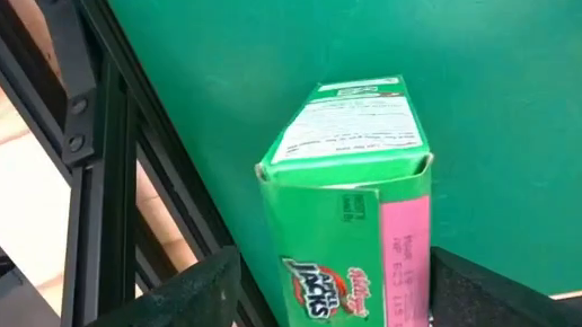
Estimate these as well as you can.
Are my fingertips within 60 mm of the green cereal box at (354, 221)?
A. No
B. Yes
B
